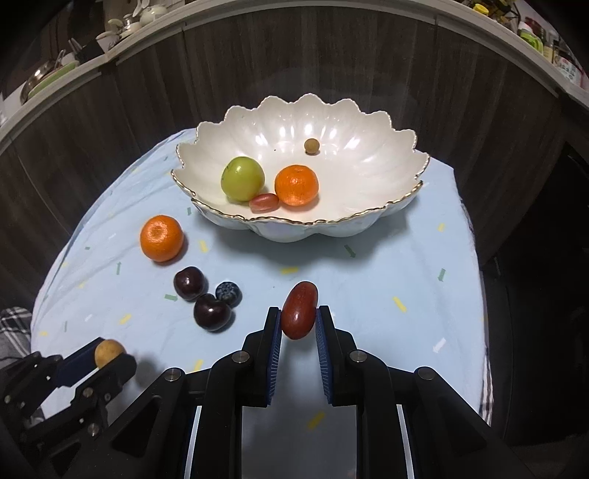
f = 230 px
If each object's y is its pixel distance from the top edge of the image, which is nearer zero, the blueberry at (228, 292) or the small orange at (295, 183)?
the small orange
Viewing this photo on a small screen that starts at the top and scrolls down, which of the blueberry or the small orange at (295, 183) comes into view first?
the small orange
